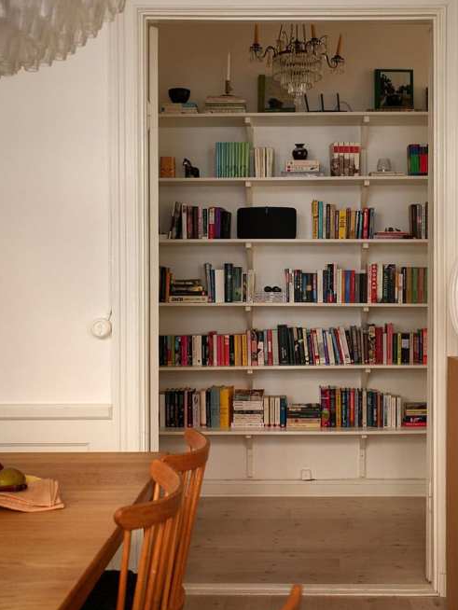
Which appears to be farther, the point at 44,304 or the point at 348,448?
the point at 348,448

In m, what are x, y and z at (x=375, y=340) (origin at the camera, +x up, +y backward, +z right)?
(-0.21, -5.09, 0.88)

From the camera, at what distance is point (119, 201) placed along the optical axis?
3357 mm

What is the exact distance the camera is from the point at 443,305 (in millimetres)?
3397

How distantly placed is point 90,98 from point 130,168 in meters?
0.33

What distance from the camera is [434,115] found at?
11.0 ft

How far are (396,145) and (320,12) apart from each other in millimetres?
1953

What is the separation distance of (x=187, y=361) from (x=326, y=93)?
187 centimetres

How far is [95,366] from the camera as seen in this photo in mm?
3410

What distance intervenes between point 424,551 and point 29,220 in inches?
95.4

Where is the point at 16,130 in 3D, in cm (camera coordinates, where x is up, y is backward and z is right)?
(71, -335, -86)

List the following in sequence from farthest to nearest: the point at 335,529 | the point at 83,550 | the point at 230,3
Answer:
the point at 335,529 → the point at 230,3 → the point at 83,550

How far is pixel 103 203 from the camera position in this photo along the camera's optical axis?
3366 mm

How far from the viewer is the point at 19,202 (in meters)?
3.38

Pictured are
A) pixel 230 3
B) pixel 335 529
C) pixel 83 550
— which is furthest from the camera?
pixel 335 529

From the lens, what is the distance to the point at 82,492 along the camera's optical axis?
7.13 ft

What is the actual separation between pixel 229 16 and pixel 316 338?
2.31 metres

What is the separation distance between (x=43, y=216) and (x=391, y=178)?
2.36 meters

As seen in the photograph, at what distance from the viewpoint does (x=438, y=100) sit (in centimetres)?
332

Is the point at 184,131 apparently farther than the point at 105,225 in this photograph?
Yes

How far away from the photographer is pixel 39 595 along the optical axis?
146 centimetres

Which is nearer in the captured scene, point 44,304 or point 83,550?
point 83,550

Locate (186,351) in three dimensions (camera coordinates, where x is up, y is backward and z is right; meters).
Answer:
(-0.27, -5.07, -0.26)
